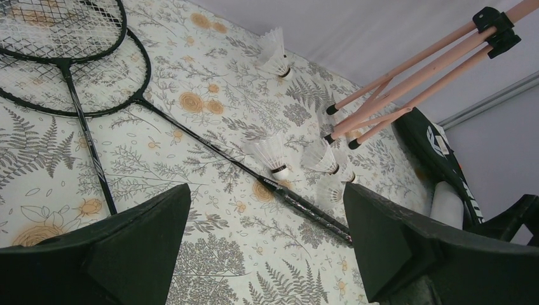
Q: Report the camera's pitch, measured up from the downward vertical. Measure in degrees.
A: 42°
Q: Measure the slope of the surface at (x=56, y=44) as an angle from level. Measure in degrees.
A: 1°
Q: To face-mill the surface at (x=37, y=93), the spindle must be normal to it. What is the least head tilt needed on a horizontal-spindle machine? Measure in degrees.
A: 88°
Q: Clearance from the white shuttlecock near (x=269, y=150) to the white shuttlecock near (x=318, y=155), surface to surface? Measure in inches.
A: 2.2 inches
